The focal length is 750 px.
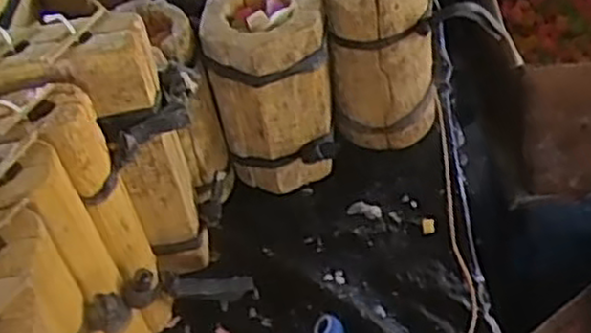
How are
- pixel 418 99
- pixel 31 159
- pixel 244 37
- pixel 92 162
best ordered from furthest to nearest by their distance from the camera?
pixel 418 99 > pixel 244 37 > pixel 92 162 > pixel 31 159

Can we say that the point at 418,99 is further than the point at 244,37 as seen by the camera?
Yes

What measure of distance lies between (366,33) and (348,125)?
11.0cm

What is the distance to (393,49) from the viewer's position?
0.574 meters

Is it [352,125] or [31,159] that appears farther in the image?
[352,125]

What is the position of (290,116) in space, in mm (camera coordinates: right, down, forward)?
(-4, -39, 582)

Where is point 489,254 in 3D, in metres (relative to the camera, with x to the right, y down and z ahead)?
(0.258, 0.117, 0.984)

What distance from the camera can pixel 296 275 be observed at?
574mm

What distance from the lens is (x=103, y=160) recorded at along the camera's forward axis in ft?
1.453

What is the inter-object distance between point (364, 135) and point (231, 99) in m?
0.136

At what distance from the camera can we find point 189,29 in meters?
0.543

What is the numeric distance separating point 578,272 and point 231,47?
67.7cm

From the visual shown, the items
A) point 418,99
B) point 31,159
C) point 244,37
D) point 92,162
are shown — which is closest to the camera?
point 31,159

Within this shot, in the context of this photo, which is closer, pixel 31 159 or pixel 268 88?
pixel 31 159

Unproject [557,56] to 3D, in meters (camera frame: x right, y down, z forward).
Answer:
(0.384, -0.161, 1.074)

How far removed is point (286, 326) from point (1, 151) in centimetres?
24.6

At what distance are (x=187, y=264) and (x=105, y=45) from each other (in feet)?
0.648

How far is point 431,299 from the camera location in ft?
1.788

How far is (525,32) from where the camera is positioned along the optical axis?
1.116m

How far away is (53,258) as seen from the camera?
14.67 inches

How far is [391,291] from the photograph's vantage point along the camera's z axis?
556 mm

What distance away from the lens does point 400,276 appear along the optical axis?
56.3 centimetres

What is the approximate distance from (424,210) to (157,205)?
215 millimetres
